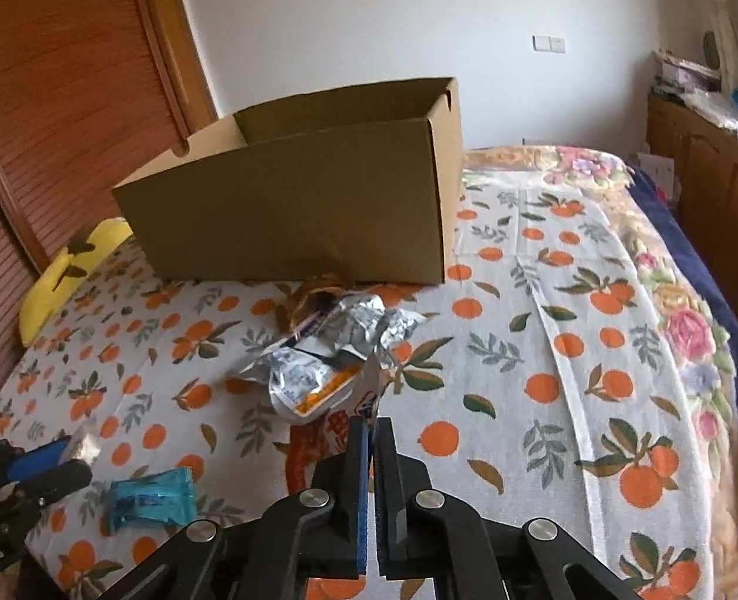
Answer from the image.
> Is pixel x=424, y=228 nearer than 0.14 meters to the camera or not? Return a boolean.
false
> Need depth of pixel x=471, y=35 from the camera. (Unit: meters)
1.444 meters
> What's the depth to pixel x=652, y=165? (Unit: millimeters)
1312 millimeters
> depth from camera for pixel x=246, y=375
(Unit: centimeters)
22.7 centimeters
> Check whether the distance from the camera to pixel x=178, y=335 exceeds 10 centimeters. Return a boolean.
true
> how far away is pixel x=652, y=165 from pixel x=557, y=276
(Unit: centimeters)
178.9 centimeters
